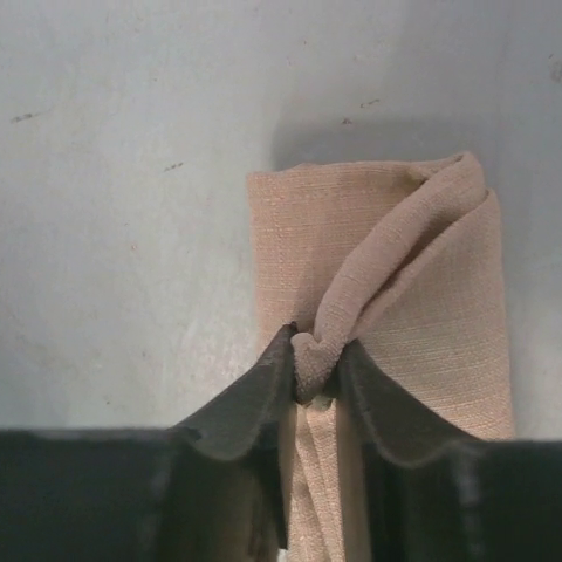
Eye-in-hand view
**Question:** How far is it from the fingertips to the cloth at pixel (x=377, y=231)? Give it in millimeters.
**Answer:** About 37 mm straight-line.

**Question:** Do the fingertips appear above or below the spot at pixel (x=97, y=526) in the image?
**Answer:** The fingertips appear above the spot at pixel (x=97, y=526) in the image.

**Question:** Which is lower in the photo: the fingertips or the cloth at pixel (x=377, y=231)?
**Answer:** The fingertips are lower in the photo.

